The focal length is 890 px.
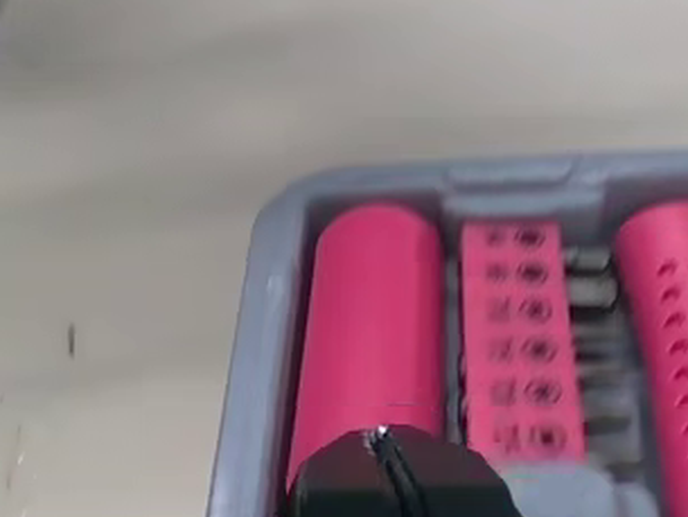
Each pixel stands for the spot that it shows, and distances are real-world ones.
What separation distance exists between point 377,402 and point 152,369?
0.052 meters

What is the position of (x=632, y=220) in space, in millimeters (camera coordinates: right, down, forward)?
(47, -6, 147)

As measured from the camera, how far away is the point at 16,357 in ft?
0.535

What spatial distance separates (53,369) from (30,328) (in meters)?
0.012

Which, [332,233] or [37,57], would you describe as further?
[37,57]

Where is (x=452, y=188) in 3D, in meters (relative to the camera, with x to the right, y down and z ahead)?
(0.019, -0.012, 0.156)

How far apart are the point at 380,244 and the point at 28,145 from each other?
104 mm

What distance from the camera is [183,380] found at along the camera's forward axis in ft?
0.507

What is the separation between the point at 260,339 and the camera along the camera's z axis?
0.140 meters

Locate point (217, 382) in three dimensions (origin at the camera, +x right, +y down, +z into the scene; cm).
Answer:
(-2.2, 2.2, 15.3)

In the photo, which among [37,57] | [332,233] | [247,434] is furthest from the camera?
[37,57]

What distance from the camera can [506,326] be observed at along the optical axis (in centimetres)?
13.7

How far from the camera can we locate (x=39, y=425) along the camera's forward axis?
151 millimetres

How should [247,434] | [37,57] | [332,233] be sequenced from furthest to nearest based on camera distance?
[37,57] > [332,233] > [247,434]

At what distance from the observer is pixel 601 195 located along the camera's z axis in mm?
155

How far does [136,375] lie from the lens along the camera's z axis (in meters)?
0.156

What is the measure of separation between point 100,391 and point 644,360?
9.1 centimetres

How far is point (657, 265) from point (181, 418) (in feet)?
0.265

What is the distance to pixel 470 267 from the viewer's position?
14.6cm

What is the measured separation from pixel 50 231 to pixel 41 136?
0.035 metres

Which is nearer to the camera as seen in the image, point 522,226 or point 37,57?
point 522,226

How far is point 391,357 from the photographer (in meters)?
0.130
